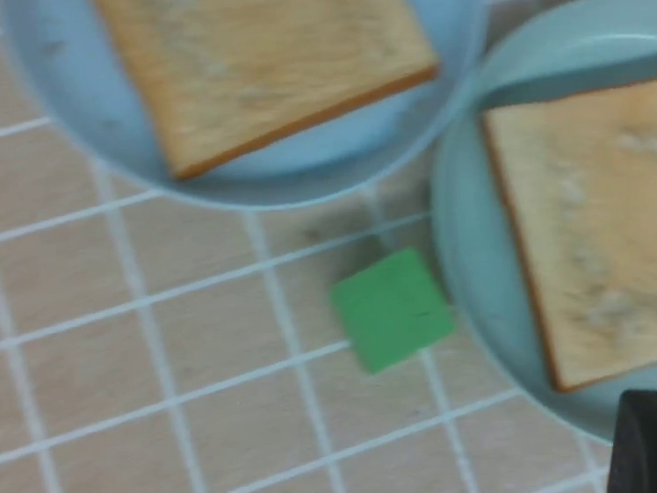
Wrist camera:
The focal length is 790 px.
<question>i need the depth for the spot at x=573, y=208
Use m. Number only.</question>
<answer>0.306</answer>
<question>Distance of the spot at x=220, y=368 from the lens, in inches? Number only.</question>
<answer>12.1</answer>
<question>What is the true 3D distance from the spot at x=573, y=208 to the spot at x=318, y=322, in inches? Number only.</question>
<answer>4.3</answer>
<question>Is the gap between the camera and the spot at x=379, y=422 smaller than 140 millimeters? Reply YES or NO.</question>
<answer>NO</answer>
